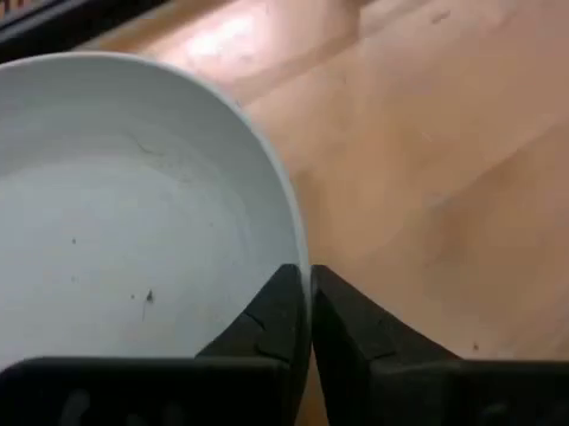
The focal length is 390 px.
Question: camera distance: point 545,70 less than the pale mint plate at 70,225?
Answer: no

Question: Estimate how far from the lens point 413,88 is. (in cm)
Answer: Somewhere near 17.5 centimetres.

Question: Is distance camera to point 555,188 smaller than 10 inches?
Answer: yes

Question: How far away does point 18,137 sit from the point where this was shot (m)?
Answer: Approximately 0.152 metres.

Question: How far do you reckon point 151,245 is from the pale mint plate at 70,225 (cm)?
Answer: Roughly 3.5 centimetres in a straight line.

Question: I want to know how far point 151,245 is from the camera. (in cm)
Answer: Point 151,245 sits about 13.9 centimetres away.

